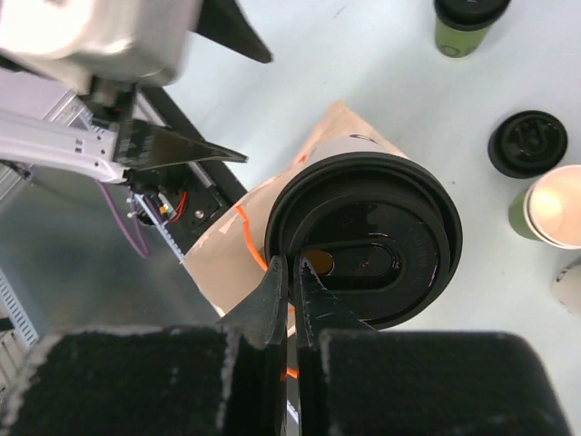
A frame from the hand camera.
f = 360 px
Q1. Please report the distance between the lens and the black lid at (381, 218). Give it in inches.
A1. 5.8 inches

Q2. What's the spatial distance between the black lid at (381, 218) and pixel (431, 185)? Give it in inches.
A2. 1.0 inches

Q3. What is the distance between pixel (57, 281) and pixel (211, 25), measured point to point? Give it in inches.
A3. 26.4 inches

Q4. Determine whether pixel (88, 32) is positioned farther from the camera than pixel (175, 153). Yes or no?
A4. no

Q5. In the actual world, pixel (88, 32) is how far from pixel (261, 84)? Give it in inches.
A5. 21.6 inches

